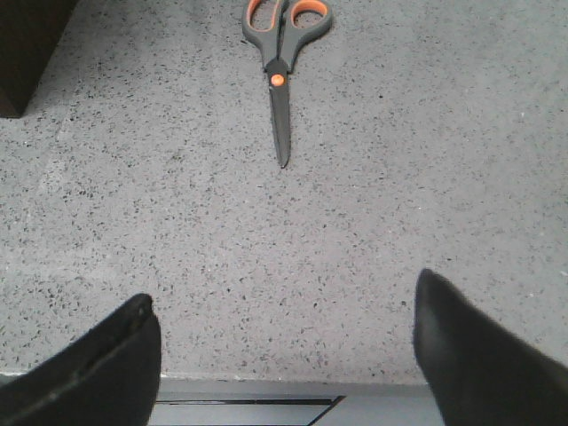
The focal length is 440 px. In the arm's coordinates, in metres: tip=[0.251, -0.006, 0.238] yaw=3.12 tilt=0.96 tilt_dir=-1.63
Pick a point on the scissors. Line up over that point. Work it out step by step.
Scissors: pixel (280, 42)
Where the gripper would land: (279, 410)
Gap right in the picture ~ 0.003 m
Gap up in the picture ~ 0.280 m
Picture right, in the arm's axes = (cos(yaw), sin(yaw)) = (cos(3.12), sin(3.12)) = (-1.000, 0.022)
Picture up, in the arm's axes = (-sin(yaw), cos(yaw)) = (-0.022, -1.000)
Move = gap right * picture right + gap up * picture up = 0.003 * (-1.000, 0.022) + 0.280 * (-0.022, -1.000) = (-0.009, -0.280) m
Goal = tip + move = (0.251, -0.006) + (-0.009, -0.280) = (0.242, -0.286) m
Length of the move = sqrt((-0.009)**2 + (-0.280)**2) = 0.280 m
Already lined up (within 0.02 m)? 0.280 >= 0.02, so no
